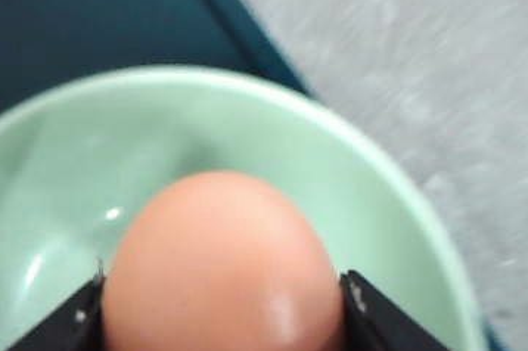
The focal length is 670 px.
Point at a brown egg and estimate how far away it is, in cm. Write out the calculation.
Pixel: (221, 294)
Opposite edges: (103, 330), (342, 330)
Apparent span = 342 - 103 = 239 px
Actual span ≈ 3.8 cm
Distance = focal length × actual span / apparent span = 670 × 3.8 / 239 = 10.7 cm
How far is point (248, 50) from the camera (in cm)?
23.2
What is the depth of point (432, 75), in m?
0.249
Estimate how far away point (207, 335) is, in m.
0.099
